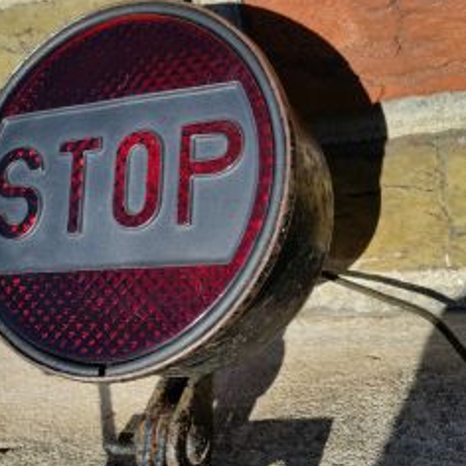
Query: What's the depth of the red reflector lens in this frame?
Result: about 378 mm
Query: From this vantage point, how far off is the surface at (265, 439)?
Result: about 419 mm
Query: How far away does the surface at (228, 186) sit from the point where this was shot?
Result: about 366 mm
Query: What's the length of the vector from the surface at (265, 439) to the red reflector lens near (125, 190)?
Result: about 92 mm
